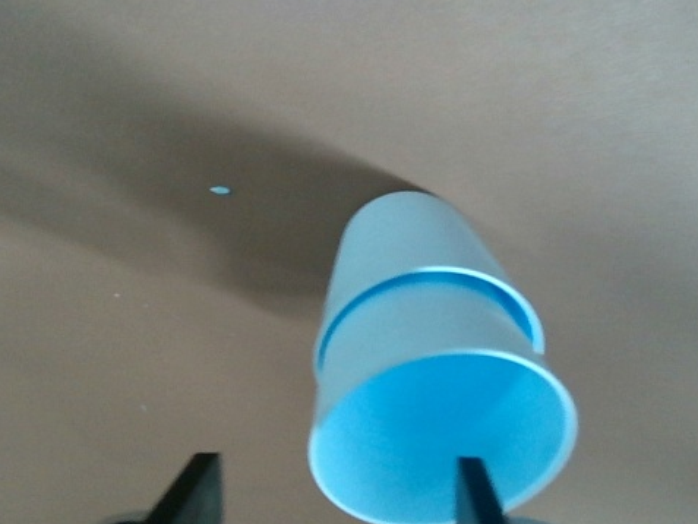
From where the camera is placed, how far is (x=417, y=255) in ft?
0.582

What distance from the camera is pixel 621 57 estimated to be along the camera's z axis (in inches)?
8.59

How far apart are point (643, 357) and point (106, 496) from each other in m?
0.324

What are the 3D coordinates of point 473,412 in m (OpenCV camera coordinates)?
(0.043, 0.052, 0.191)

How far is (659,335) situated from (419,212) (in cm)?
16.2

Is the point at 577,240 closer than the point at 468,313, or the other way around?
the point at 468,313

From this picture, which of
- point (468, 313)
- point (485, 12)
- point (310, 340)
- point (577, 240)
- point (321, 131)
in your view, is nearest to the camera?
point (468, 313)

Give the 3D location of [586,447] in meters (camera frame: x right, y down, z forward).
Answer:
(0.143, 0.111, 0.330)

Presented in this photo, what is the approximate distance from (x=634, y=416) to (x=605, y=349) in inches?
2.32

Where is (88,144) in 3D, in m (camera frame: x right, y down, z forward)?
(-0.105, -0.047, 0.234)

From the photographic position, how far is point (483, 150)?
237 millimetres

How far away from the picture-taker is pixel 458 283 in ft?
0.573

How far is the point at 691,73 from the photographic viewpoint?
22.1cm

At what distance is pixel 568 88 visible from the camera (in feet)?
0.736

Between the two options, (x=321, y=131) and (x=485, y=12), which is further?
(x=321, y=131)

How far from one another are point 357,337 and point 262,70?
0.117 m

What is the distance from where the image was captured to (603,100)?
227 mm

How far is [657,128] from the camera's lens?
0.762 feet

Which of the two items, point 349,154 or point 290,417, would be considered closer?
point 349,154

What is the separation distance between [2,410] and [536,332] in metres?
0.282

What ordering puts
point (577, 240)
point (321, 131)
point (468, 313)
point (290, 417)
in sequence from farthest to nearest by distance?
point (290, 417)
point (577, 240)
point (321, 131)
point (468, 313)

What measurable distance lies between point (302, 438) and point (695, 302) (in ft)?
0.728

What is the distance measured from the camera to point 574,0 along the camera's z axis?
208 mm
